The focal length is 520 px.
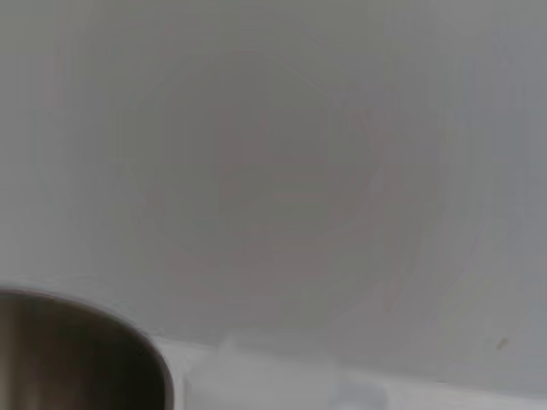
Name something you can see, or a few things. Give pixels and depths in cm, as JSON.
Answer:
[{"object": "cup", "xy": [274, 380], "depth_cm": 36.3}]

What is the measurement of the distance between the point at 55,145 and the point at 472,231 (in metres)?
0.316

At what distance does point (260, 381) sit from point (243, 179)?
0.472ft

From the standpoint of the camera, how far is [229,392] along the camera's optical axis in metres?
0.345

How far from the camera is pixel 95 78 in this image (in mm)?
383

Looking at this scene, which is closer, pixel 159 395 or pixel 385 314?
pixel 159 395

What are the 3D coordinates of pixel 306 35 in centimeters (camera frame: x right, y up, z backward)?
(1.8, 11.6, -35.2)

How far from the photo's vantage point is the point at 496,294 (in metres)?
0.376

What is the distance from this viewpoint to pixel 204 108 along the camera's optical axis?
0.376 metres

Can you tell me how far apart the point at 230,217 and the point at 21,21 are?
0.683ft

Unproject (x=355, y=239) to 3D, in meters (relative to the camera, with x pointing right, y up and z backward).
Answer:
(0.057, -0.025, -0.382)

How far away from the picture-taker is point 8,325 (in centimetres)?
23.1

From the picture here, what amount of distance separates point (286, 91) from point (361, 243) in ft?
0.401

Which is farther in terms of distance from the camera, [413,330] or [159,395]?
[413,330]

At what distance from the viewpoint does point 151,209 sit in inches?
15.82

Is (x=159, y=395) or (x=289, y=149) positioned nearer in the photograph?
(x=159, y=395)

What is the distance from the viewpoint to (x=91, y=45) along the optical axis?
0.378m

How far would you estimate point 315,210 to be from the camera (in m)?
0.381
